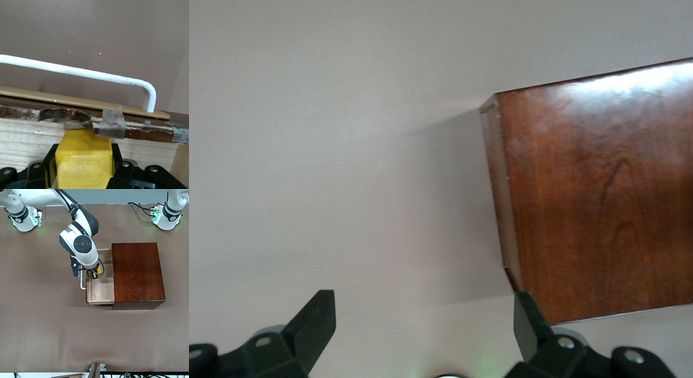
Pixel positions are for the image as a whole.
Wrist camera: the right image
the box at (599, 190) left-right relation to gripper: right
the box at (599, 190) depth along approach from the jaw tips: 0.255 metres
